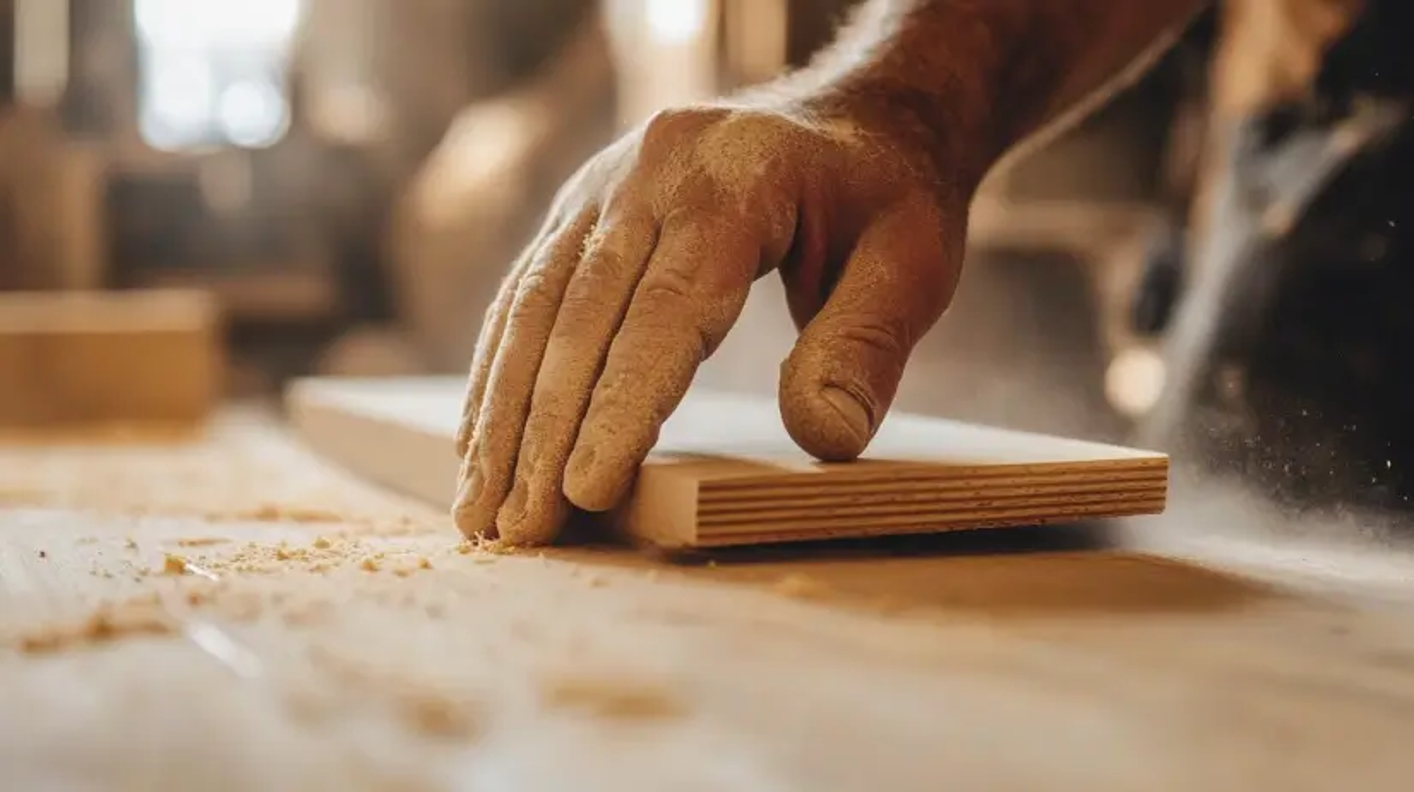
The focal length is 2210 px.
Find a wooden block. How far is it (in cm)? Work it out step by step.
Pixel: (760, 467)
Opposite edges: (293, 419), (1164, 501)
Size in pixels = sqrt((1164 - 293)^2 + (501 - 419)^2) = 875 px
Physical size: about 23.0 cm
Depth = focal length * physical size / size in pixels = 2210 * 23.0 / 875 = 58.1 cm
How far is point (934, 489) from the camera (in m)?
0.566
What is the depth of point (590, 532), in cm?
59.5
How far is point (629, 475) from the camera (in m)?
0.560
